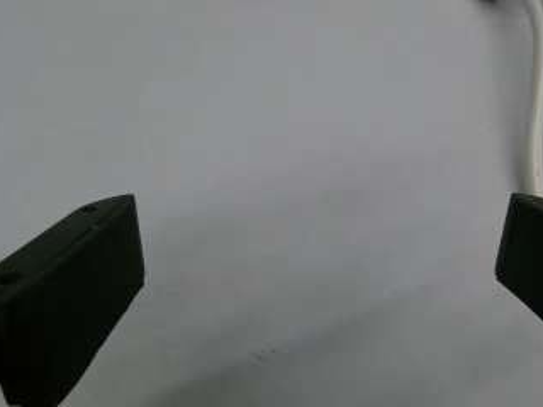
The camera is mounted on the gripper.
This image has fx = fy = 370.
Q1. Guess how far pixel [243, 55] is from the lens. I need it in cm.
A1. approx. 20.0 centimeters

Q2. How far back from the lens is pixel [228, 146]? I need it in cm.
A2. approx. 16.7 centimeters

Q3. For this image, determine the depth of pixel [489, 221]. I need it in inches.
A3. approx. 5.9 inches

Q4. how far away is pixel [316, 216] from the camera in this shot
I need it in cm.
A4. approx. 14.9 centimeters

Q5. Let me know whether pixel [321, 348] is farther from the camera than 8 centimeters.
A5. yes

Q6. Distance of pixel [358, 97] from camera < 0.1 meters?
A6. no

